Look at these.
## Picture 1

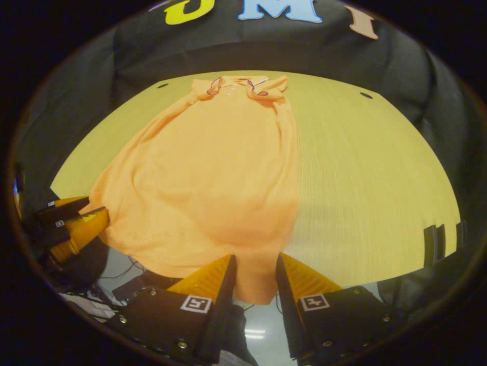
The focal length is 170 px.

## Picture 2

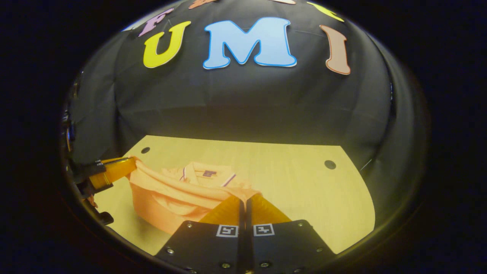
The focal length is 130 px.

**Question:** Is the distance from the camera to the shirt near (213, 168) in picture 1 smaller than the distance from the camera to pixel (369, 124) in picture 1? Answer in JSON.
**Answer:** {"estimate": true}

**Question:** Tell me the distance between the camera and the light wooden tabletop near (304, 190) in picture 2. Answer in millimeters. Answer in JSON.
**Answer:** {"estimate_mm": 300}

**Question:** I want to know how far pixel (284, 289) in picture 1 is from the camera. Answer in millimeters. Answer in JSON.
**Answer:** {"estimate_mm": 82}

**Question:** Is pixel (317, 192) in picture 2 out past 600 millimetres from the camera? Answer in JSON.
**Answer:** {"estimate": false}

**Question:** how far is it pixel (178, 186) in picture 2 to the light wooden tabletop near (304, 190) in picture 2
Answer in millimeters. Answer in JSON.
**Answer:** {"estimate_mm": 328}

